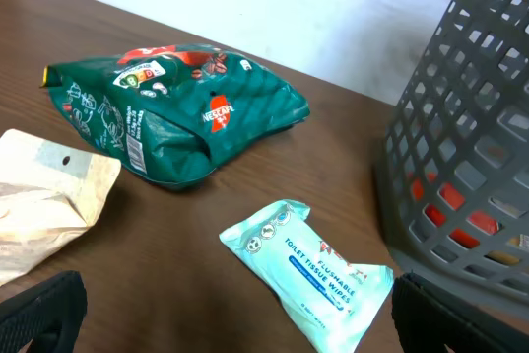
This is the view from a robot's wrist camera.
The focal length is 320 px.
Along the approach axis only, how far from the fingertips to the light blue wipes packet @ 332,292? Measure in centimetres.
about 9.2 centimetres
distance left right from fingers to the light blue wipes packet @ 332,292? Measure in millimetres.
right 66 millimetres
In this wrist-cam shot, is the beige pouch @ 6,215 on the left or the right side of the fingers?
left
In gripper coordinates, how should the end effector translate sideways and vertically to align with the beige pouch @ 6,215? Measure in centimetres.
left 14.0 centimetres, down 3.4 centimetres
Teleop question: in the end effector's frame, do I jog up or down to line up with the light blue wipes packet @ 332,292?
down
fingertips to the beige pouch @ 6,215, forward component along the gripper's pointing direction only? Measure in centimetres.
about 9.1 centimetres
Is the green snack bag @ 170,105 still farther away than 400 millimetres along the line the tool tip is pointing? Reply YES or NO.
NO
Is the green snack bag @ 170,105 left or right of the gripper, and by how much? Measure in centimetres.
left 5.7 centimetres
